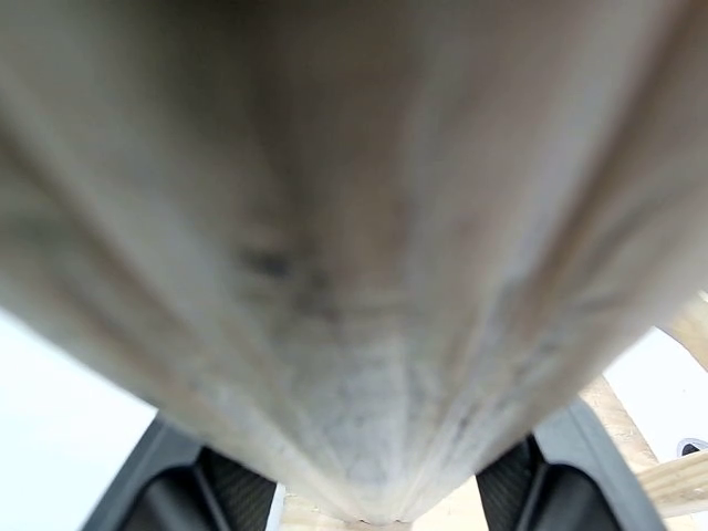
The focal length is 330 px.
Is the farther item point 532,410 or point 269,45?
point 532,410

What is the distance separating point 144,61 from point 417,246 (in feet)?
0.12

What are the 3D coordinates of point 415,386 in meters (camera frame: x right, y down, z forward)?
(0.008, 0.017, 0.055)

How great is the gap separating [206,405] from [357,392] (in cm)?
2.5

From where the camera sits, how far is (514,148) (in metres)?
0.04

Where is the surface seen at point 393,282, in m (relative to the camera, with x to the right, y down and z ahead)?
(0.004, 0.000, 0.046)

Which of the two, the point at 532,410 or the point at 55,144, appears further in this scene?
the point at 532,410

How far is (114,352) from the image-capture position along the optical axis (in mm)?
50

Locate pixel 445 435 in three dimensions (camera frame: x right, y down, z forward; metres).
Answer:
(0.014, 0.028, 0.061)

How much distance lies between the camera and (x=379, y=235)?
1.69 inches

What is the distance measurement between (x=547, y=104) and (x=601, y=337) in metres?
0.04

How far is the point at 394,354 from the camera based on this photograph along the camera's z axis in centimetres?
5.2

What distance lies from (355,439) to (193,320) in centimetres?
3.5

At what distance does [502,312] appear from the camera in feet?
0.16

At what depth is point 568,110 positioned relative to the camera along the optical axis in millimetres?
37

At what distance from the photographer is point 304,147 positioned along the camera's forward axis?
0.04 metres

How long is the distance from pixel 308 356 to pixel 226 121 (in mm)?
33

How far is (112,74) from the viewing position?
0.04 metres

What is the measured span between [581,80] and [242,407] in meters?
0.06

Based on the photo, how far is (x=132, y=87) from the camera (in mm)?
35
